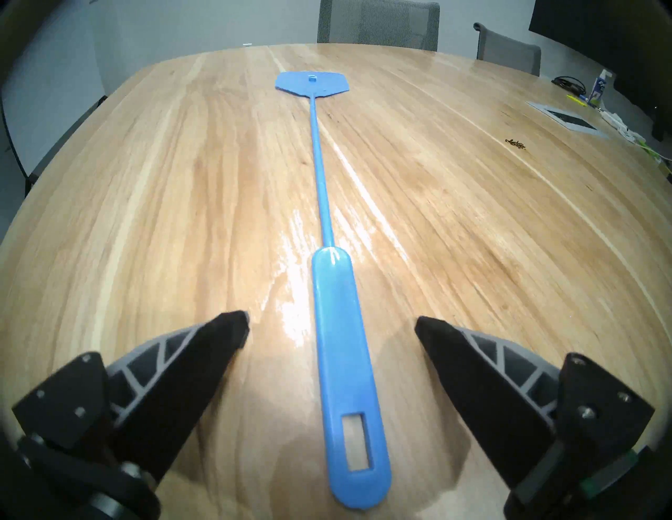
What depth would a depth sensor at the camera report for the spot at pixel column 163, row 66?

45.8 centimeters

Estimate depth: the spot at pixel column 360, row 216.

16.6 centimeters

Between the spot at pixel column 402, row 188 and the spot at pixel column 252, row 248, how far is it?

11.9 centimeters

